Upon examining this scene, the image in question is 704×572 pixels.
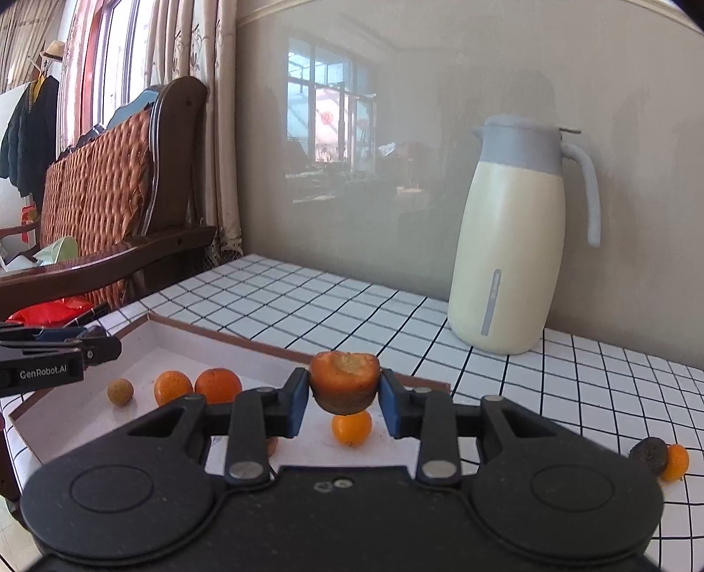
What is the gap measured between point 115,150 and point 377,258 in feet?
2.298

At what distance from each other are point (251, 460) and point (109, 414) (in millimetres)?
288

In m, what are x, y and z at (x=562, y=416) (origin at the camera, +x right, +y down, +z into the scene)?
(0.221, 0.119, 0.260)

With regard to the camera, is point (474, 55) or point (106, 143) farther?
point (106, 143)

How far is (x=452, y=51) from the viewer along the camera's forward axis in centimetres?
37.1

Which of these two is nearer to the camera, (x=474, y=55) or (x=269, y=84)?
(x=474, y=55)

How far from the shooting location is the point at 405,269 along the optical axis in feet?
1.796

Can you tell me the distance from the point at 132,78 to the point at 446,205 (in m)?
1.495

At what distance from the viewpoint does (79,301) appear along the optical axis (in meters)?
0.692

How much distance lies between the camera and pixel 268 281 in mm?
547

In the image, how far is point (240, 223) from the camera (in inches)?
28.01

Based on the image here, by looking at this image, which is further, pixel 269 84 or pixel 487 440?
pixel 269 84

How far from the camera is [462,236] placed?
371 mm

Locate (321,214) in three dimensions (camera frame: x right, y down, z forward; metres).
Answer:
(-0.039, -0.157, 0.601)

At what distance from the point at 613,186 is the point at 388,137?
361mm

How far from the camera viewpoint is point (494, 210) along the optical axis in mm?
315

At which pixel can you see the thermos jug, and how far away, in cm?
(511,247), 31.2 cm

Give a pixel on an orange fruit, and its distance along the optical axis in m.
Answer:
[344, 381], 0.115 m

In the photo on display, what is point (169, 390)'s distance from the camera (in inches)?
9.56
